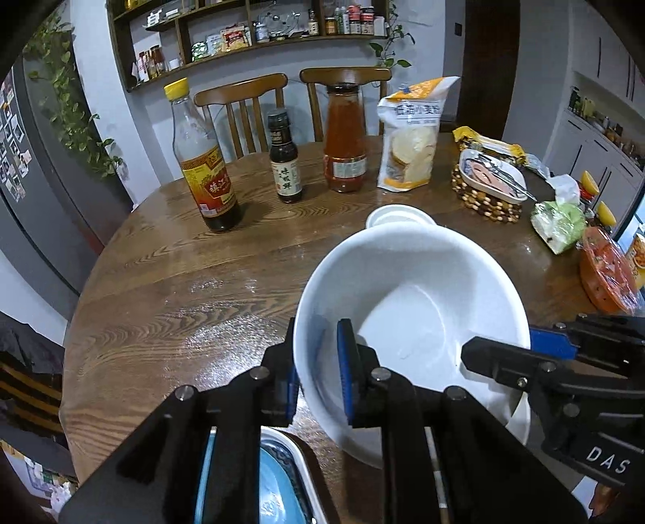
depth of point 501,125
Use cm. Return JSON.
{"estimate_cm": 202.8}
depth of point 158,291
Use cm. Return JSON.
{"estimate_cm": 31.0}
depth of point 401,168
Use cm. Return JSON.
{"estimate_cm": 37.2}
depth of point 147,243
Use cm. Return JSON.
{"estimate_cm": 38.2}
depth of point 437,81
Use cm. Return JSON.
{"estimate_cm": 29.3}
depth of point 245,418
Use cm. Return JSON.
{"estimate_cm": 5.7}
